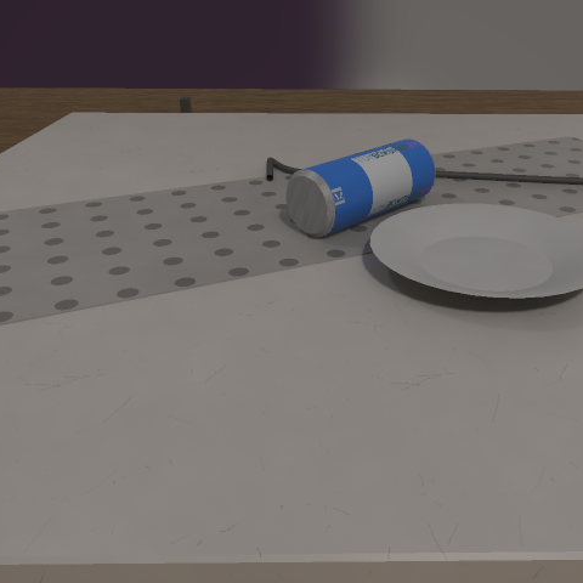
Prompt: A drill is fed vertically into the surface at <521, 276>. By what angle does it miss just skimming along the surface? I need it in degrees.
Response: Approx. 90 degrees.

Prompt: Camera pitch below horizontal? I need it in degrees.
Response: Approx. 27 degrees.

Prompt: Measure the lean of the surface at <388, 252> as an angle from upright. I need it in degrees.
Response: Approx. 69 degrees.

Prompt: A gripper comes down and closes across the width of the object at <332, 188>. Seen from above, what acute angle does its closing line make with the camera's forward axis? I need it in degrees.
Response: Approx. 43 degrees.

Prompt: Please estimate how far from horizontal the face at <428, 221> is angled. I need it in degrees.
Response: Approx. 22 degrees.

